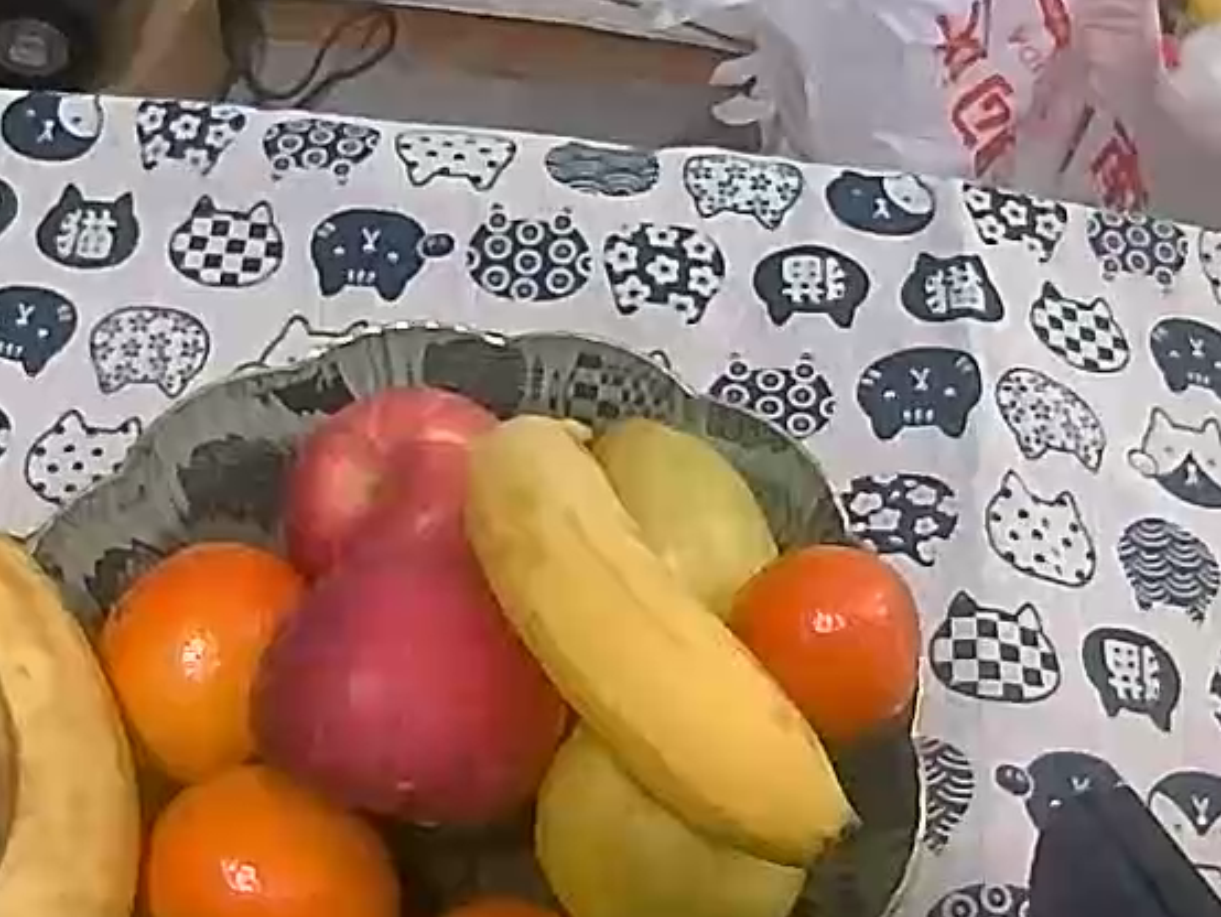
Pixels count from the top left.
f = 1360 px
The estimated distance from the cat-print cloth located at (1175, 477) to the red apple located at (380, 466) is 268 mm.
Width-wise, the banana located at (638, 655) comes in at 32 mm.
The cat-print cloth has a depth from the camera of 414 mm.
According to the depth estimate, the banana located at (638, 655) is 260 mm from the camera.
